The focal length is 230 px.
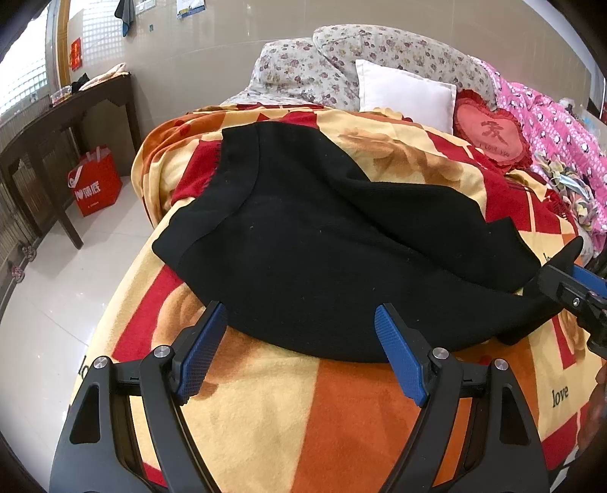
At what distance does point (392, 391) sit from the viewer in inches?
5.88

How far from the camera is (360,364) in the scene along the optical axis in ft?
0.544

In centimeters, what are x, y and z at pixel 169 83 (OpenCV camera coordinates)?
(-79.7, -99.8, 98.3)

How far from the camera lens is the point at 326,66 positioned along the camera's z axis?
2.260ft

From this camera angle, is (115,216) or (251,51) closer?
(251,51)

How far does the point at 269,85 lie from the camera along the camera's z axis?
764 mm

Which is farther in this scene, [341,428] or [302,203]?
[302,203]

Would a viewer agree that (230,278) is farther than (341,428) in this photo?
Yes

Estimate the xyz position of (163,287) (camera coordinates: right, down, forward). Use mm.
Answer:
(-140, 39, 207)

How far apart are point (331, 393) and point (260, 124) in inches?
12.79

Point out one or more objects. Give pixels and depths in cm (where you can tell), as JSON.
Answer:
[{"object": "dark side table", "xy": [72, 114]}, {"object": "red bag", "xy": [95, 186]}, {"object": "white pillow", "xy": [406, 99], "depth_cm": 60.8}, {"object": "patterned blanket", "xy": [311, 410], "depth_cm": 14.2}, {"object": "red heart cushion", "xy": [493, 133]}, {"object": "black pants", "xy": [323, 247], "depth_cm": 22.9}]

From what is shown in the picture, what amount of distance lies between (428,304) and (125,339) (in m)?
0.279

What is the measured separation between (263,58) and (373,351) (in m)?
1.002

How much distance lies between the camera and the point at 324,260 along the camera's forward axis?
21.8 cm

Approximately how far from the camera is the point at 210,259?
0.676 feet

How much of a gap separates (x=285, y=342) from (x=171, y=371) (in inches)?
4.47

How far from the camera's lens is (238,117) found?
0.492 meters

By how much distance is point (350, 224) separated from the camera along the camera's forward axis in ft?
0.793
